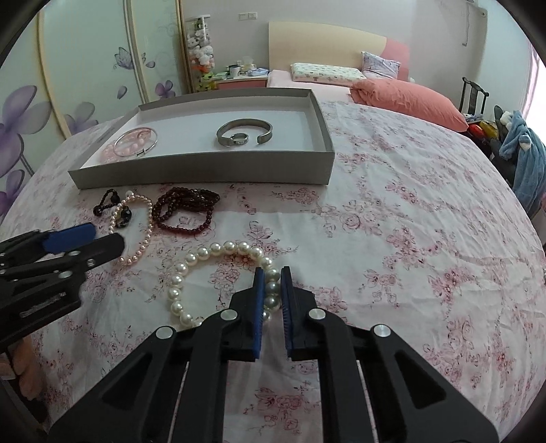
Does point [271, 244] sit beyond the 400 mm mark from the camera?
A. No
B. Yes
A.
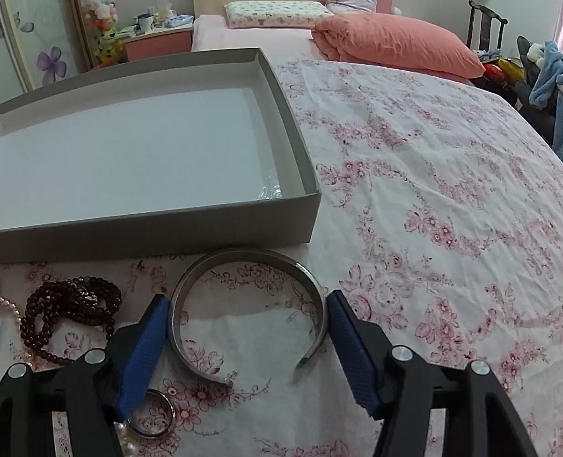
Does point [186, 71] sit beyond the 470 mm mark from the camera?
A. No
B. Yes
A.
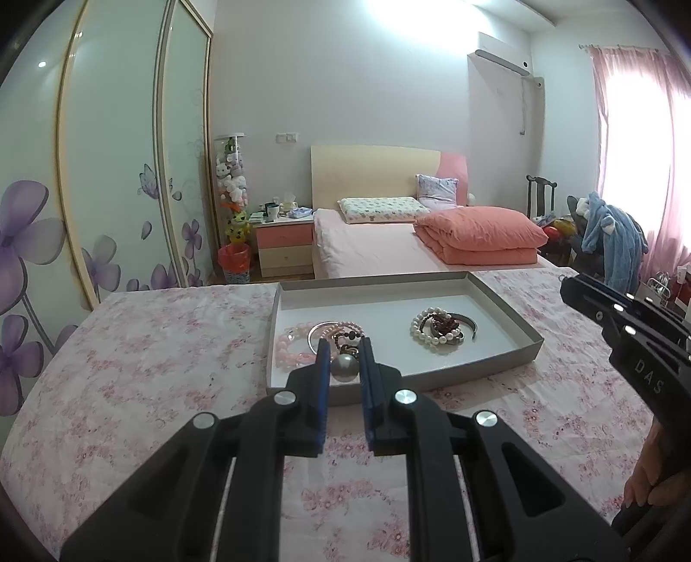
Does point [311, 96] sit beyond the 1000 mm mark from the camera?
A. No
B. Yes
B.
